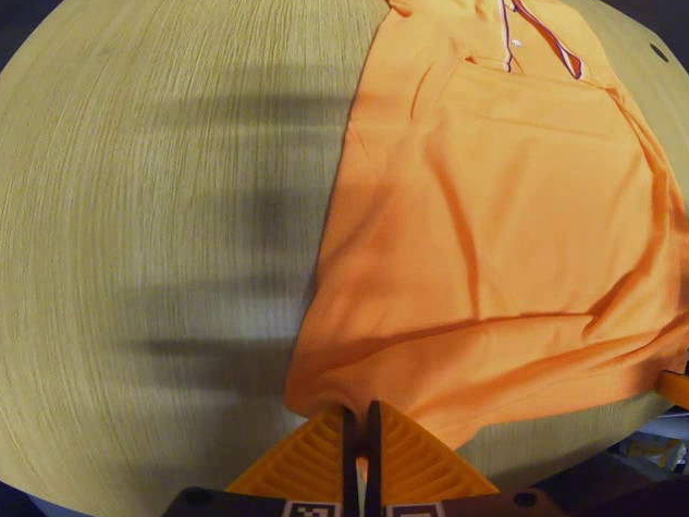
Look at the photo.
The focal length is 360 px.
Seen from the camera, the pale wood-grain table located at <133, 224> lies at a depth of eight inches.
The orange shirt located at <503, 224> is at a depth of nine inches.
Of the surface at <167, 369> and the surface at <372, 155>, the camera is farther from the surface at <372, 155>.
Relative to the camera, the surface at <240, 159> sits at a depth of eight inches.
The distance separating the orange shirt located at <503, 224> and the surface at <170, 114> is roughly ten inches.
